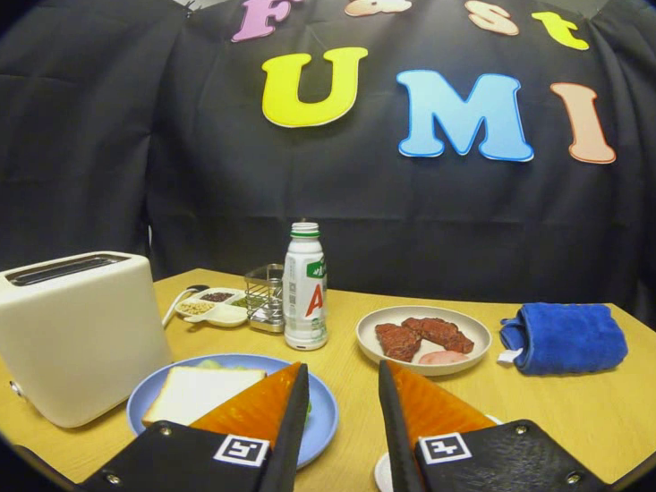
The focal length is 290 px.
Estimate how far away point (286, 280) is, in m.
0.389
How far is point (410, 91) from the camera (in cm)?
63.9
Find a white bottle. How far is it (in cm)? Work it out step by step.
Location: (305, 267)
Edge pixels: (283, 286), (325, 285)
Size in the image = sqrt((325 - 283)**2 + (286 - 285)**2) = 42 px
True size ~ 5.8 cm
Depth = focal length * true size / size in the image = 290 * 5.8 / 42 = 40.0 cm
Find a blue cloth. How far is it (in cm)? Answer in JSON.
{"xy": [567, 337], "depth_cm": 30.2}
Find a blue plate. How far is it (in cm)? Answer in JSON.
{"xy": [321, 424], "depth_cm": 22.8}
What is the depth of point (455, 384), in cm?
31.3
